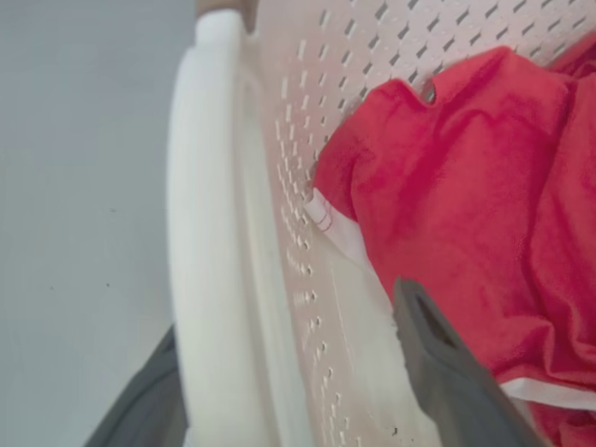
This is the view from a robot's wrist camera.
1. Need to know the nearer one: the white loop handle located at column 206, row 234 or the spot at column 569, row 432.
Pretty sure it's the white loop handle located at column 206, row 234.
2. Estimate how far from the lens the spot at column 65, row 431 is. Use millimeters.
I'd say 208 mm.
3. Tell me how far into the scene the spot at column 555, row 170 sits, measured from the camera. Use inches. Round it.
Close to 7 in.
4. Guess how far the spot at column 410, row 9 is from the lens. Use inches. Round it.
It's 6 in away.
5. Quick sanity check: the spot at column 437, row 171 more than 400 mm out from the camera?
no
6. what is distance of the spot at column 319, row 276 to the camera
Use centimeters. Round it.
About 20 cm.
